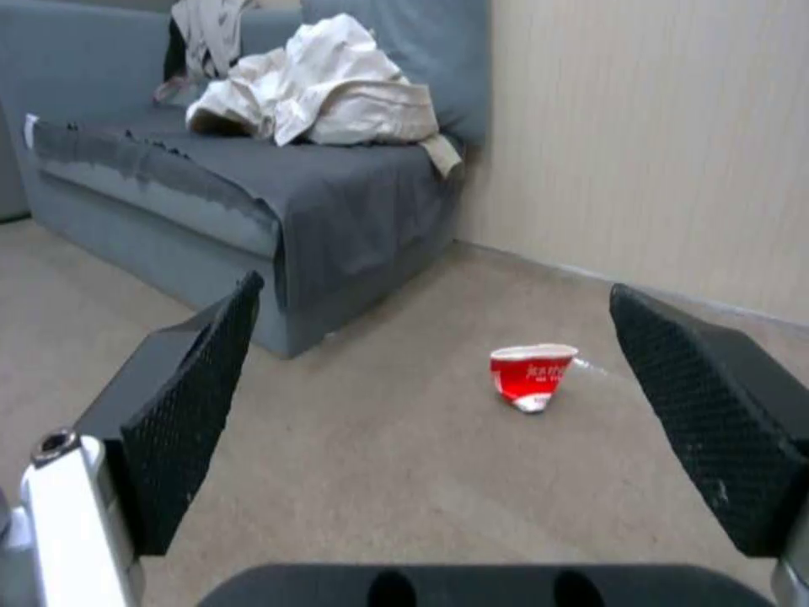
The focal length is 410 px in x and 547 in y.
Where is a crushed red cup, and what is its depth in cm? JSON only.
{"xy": [527, 372], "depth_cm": 73.2}
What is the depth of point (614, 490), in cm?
60.4
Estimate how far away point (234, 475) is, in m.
0.621
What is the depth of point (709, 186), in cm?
100.7
